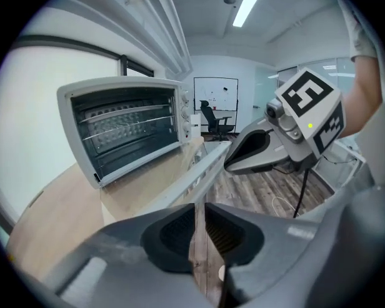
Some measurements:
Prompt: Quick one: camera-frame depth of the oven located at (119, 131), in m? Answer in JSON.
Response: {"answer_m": 0.40}

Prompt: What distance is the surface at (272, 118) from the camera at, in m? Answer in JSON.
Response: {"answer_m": 0.10}

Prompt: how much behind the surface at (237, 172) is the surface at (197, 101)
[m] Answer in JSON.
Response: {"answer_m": 2.15}

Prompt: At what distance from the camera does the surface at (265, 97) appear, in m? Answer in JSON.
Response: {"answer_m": 2.02}

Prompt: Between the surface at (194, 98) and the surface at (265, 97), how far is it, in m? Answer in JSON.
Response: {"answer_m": 2.03}

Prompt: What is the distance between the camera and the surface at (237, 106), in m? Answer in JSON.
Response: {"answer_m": 2.23}

